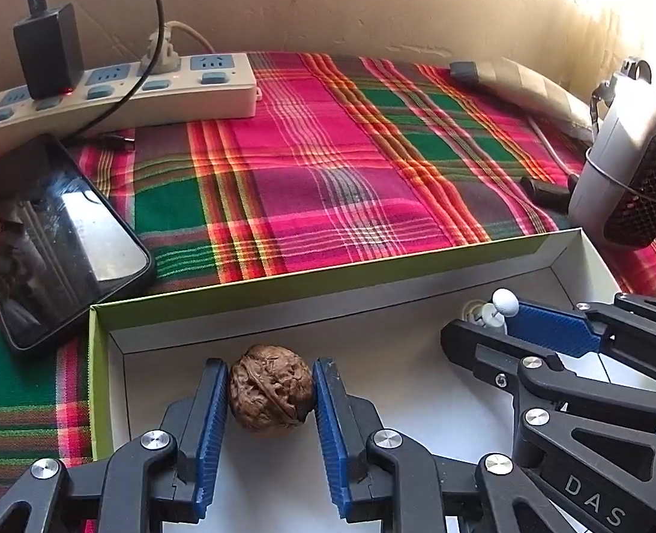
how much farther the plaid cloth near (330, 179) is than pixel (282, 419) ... 10.9 cm
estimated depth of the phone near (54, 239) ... 13.9 cm
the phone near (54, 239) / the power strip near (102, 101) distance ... 11.7 cm
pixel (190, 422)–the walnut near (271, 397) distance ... 2.8 cm
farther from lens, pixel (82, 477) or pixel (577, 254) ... Pixel (577, 254)
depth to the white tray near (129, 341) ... 11.6 cm
